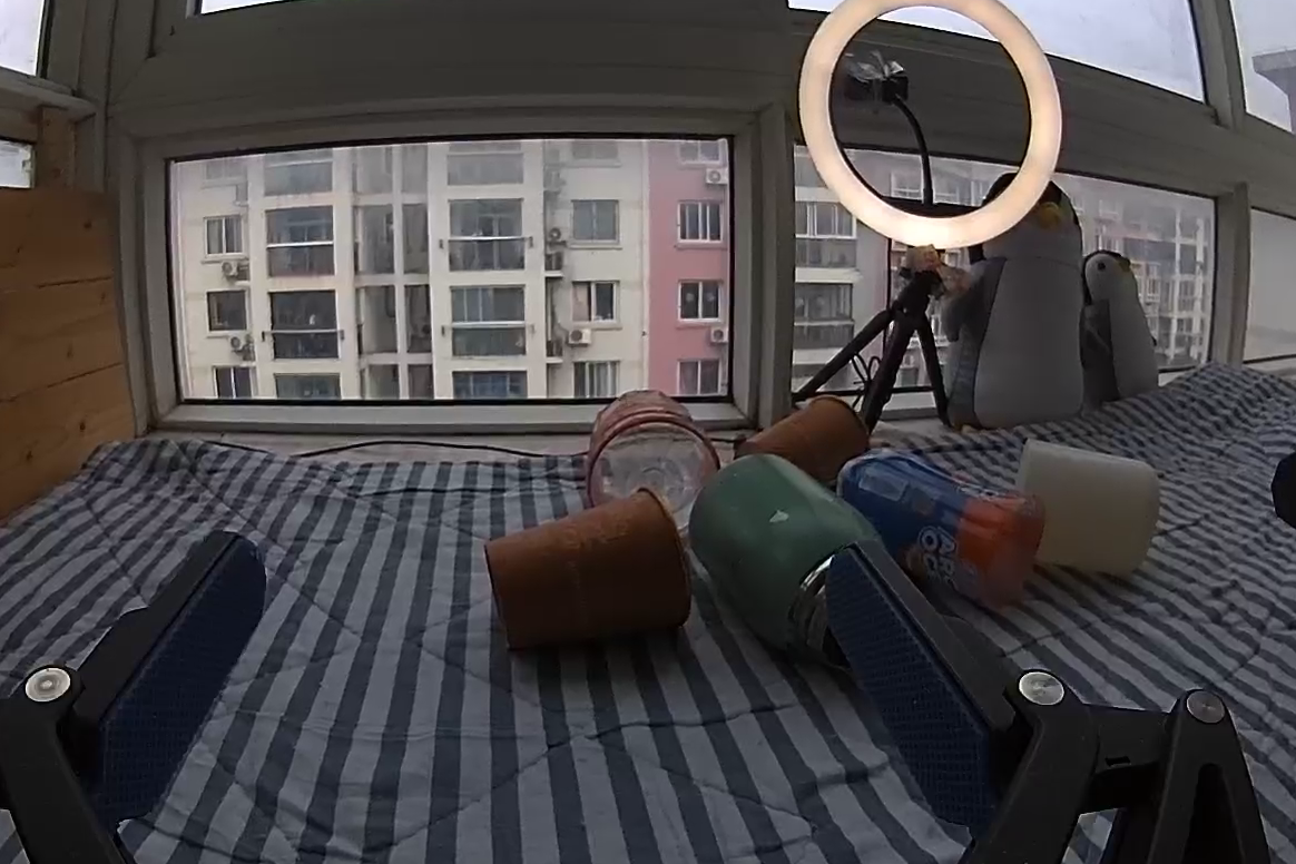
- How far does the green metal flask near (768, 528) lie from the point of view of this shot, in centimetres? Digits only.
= 30.0
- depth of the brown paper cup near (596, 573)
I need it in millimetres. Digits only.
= 291
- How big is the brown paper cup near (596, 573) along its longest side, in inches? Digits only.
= 3.4
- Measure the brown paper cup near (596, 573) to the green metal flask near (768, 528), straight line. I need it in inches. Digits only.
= 3.3
